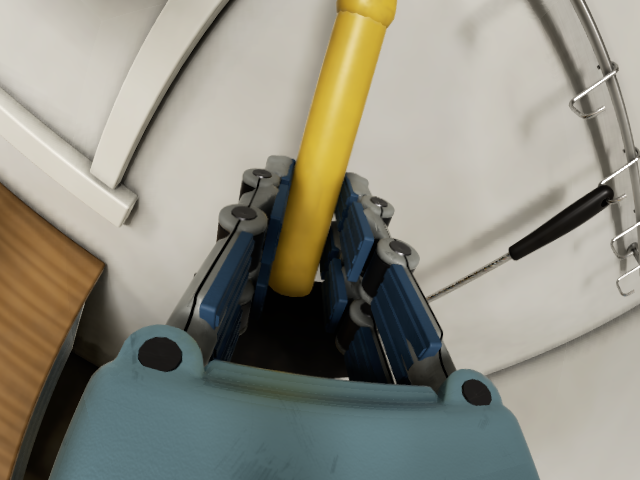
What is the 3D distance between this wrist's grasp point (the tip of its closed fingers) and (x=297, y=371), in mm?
74

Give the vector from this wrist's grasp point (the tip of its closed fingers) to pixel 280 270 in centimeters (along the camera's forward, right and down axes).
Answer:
(0.7, -1.3, 2.1)

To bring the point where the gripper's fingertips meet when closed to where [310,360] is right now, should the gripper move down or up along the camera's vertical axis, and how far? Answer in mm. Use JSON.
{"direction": "down", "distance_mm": 67}

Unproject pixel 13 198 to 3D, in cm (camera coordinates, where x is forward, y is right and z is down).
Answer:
(36.7, -51.5, -7.0)

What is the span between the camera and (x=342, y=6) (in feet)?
0.372

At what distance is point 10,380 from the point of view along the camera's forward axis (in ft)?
0.867

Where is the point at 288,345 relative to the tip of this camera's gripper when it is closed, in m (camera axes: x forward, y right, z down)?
(0.001, -0.009, 0.057)

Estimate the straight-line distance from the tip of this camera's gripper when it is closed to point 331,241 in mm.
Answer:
14

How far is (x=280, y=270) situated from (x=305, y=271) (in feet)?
0.040

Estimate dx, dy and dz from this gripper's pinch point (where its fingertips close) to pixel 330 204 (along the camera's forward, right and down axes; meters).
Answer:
(-0.002, 0.011, -0.010)

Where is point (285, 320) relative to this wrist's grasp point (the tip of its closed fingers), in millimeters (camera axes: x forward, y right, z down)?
(3, -11, 45)

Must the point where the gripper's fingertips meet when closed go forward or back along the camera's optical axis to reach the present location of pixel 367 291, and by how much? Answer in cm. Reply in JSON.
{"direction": "back", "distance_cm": 4.3}

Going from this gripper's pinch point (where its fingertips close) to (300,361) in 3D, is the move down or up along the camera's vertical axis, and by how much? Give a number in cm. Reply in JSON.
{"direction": "down", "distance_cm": 6.7}

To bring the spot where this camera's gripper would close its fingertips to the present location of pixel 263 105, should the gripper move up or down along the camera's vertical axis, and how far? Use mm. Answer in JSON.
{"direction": "up", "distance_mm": 113}

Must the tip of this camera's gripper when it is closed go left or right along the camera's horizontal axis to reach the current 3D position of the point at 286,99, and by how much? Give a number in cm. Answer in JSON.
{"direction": "left", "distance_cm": 2.3}

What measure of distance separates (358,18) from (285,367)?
16.5 cm

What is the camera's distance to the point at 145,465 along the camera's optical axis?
3.0 cm

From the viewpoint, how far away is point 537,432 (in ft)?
1.498

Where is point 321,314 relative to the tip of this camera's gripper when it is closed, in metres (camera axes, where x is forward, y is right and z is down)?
(0.011, 0.007, 0.044)
